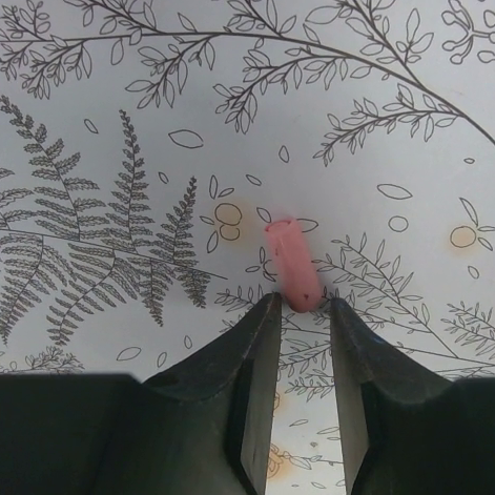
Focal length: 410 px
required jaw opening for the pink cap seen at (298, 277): 1.2 centimeters.
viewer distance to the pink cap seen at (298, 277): 14.5 centimeters.
